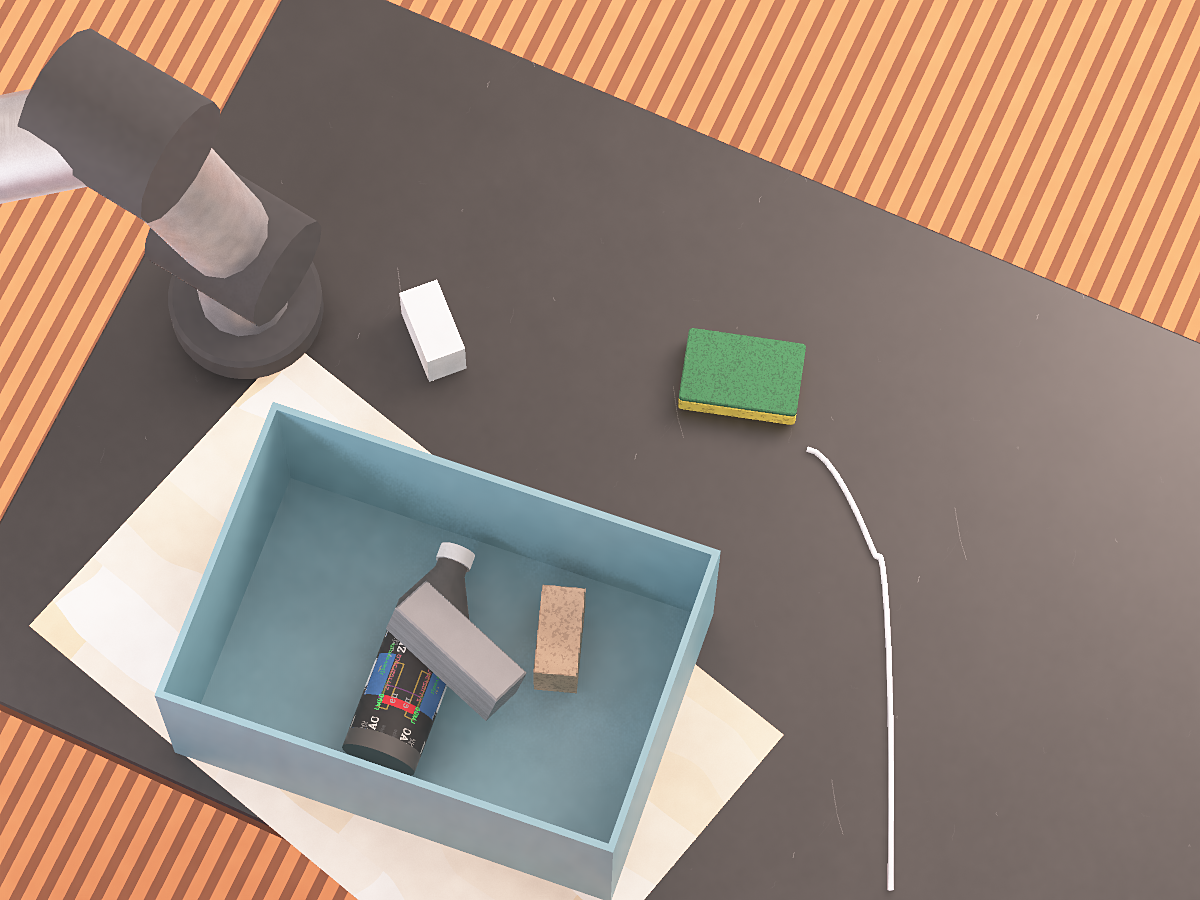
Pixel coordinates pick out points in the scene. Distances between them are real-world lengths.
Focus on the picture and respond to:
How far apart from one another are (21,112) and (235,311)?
445mm

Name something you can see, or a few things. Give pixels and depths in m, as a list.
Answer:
- box [559,638]: 3.186 m
- bottle [406,682]: 3.161 m

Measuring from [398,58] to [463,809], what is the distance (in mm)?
733

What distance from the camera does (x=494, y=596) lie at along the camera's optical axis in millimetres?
3252

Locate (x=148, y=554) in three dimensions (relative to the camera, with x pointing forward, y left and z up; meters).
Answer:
(3.265, 0.378, -0.088)

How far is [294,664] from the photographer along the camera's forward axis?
10.598ft

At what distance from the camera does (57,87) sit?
2758mm

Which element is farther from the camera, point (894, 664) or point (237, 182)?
point (894, 664)

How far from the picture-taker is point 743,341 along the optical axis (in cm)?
330.5

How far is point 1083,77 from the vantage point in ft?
14.36

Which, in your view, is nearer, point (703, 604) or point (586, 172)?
point (703, 604)

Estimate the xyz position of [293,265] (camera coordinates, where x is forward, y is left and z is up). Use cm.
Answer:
(318.9, 25.1, 15.1)

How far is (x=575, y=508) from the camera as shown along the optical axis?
310.2 centimetres

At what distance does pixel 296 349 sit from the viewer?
3.30 metres

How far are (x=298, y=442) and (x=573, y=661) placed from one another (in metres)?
0.29

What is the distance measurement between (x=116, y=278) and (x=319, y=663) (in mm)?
1156

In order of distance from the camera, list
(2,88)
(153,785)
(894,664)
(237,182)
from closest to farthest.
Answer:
(237,182) → (894,664) → (153,785) → (2,88)

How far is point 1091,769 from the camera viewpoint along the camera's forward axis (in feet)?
10.53
